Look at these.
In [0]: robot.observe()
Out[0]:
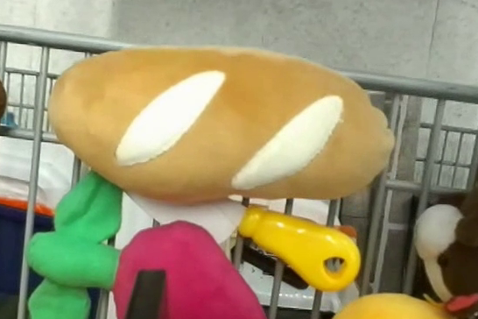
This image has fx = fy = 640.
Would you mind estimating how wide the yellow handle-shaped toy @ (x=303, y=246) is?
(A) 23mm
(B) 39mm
A
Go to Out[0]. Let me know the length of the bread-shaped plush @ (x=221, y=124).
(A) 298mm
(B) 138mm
B
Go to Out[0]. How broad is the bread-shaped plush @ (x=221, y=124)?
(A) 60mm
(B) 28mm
A
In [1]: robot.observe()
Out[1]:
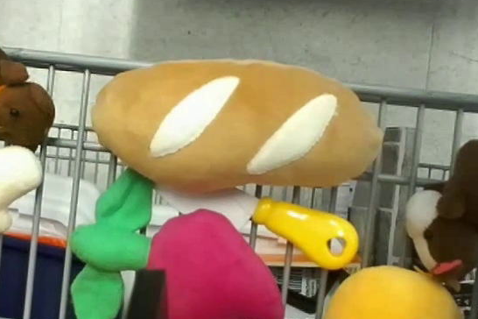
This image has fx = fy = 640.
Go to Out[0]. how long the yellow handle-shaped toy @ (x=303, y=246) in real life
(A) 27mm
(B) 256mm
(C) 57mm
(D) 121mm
C
